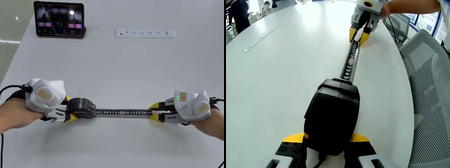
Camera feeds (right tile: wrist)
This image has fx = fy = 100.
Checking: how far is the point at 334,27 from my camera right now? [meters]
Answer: 0.369
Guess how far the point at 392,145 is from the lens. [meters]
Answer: 0.136
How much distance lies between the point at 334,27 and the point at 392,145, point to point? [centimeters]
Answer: 45.1
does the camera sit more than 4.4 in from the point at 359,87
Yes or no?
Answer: Yes
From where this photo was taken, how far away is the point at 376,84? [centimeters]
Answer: 20.8
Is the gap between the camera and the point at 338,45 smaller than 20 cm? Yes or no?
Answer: No
